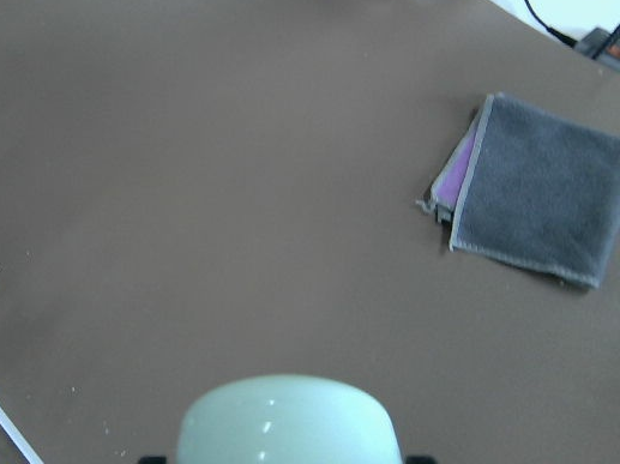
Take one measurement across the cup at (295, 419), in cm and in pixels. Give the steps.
Physical size ≈ 5.4 cm
Edge pixels: (184, 419), (389, 419)
Size in pixels = 389 − 184 = 205 px
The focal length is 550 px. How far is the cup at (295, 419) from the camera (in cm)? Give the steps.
Distance = focal length × physical size / size in pixels = 550 × 5.4 / 205 = 14.5 cm
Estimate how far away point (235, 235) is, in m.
0.47
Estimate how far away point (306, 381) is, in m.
0.14
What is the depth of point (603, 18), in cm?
58.9
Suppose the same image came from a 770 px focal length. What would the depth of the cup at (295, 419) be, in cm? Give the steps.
Distance = focal length × physical size / size in pixels = 770 × 5.4 / 205 = 20.3 cm
